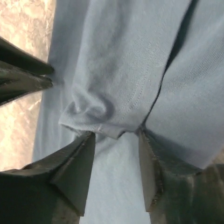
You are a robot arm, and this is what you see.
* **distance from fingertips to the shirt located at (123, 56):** 63 mm.
